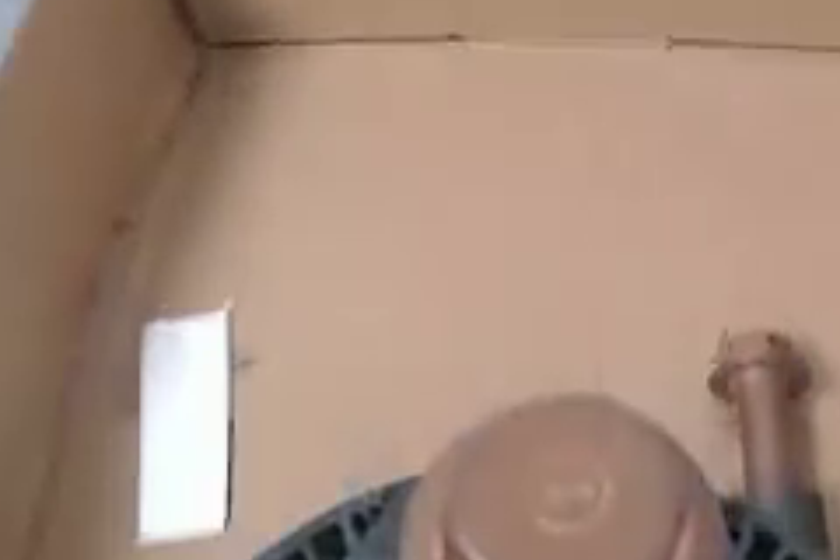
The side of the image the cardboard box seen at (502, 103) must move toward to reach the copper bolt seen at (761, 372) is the right.
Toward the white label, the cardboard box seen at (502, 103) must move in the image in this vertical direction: down.
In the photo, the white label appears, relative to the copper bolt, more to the left.
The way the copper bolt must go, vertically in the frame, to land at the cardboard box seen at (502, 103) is up.
